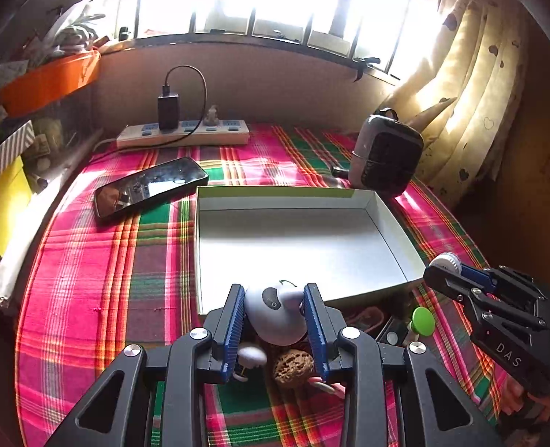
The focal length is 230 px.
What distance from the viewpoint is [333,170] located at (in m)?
0.39

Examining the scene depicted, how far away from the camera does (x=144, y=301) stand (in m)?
0.17

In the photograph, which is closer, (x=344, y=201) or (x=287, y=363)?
(x=287, y=363)

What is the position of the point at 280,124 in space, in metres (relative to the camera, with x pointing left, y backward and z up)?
(-0.015, -0.533, 0.250)

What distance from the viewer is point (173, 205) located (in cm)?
25.8

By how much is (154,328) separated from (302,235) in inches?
7.20

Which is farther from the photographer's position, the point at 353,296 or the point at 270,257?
the point at 270,257

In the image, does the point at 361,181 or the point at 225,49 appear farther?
the point at 225,49

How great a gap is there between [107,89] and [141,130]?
211mm

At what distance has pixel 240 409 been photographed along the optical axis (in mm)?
122

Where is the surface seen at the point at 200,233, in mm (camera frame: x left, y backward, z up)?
(79, -231, -11)

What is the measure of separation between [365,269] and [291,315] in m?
0.16

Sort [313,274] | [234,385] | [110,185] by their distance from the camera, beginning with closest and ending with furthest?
[234,385]
[313,274]
[110,185]

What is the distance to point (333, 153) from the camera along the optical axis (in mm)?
461

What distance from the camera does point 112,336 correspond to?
13.5cm

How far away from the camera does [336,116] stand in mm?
566

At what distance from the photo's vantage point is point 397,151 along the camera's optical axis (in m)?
0.30

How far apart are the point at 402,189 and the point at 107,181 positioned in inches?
18.92

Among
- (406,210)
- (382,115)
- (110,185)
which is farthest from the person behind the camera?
(406,210)

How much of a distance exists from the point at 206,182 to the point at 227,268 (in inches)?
5.55

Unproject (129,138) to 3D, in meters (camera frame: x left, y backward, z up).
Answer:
(0.261, -0.325, 0.157)

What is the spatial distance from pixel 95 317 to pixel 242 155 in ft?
1.05

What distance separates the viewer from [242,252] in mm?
225
